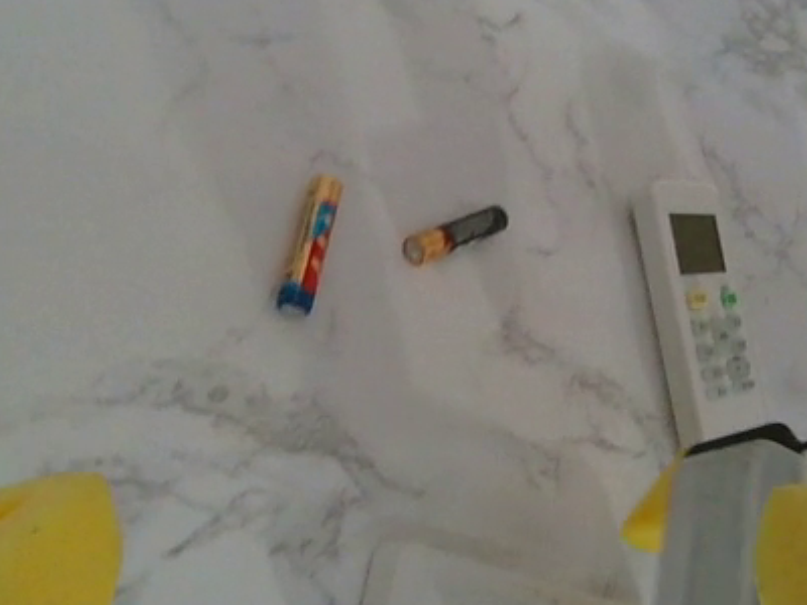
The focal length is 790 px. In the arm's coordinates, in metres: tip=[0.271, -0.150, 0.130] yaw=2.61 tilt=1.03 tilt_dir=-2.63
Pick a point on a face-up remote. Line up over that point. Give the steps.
Face-up remote: at (707, 309)
Spot straight below the gripper: (108, 522)
Gap right in the picture ~ 0.230 m
Gap up in the picture ~ 0.091 m
Picture right, in the arm's axes = (cos(yaw), sin(yaw)) = (cos(2.61), sin(2.61)) = (-0.862, 0.507)
Picture up, in the arm's axes = (-sin(yaw), cos(yaw)) = (-0.507, -0.862)
Move = gap right * picture right + gap up * picture up = 0.230 * (-0.862, 0.507) + 0.091 * (-0.507, -0.862) = (-0.244, 0.038) m
Target = tip + move = (0.271, -0.150) + (-0.244, 0.038) = (0.027, -0.112) m
Distance to move = sqrt((-0.244)**2 + 0.038**2) = 0.247 m
Already lined up (within 0.02 m)? 0.247 >= 0.02, so no
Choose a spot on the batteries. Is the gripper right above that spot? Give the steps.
Batteries: at (309, 245)
Spot straight below the gripper: (108, 522)
Gap right in the picture ~ 0.043 m
Gap up in the picture ~ 0.077 m
Picture right, in the arm's axes = (cos(yaw), sin(yaw)) = (cos(2.61), sin(2.61)) = (-0.862, 0.507)
Picture up, in the arm's axes = (-sin(yaw), cos(yaw)) = (-0.507, -0.862)
Move = gap right * picture right + gap up * picture up = 0.043 * (-0.862, 0.507) + 0.077 * (-0.507, -0.862) = (-0.076, -0.045) m
Target = tip + move = (0.271, -0.150) + (-0.076, -0.045) = (0.195, -0.195) m
Distance to move = sqrt((-0.076)**2 + (-0.045)**2) = 0.088 m
Lined up (within 0.02 m)? 0.088 >= 0.02, so no
